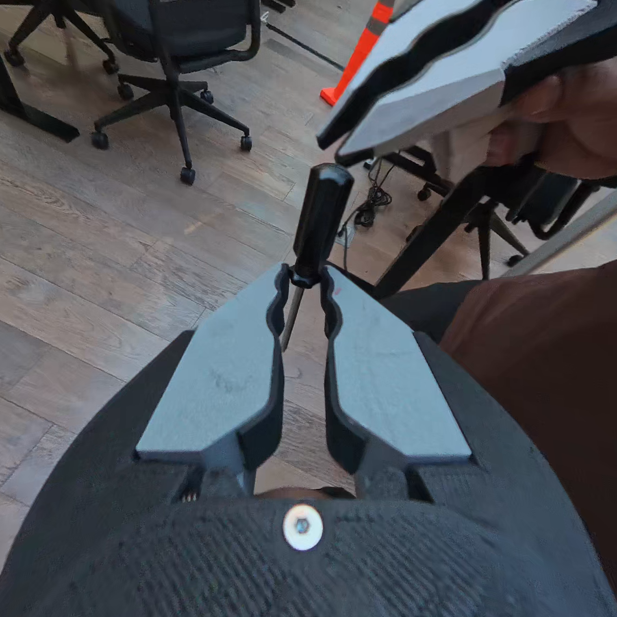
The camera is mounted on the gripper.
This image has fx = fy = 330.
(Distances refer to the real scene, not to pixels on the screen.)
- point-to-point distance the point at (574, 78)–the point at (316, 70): 2625 mm.
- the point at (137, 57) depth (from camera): 1052 mm.
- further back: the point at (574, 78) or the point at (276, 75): The point at (276, 75).
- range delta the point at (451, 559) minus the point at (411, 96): -74 mm.
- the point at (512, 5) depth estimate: 123 mm.
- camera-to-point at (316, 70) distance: 2240 mm.
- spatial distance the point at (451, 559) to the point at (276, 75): 2538 mm.
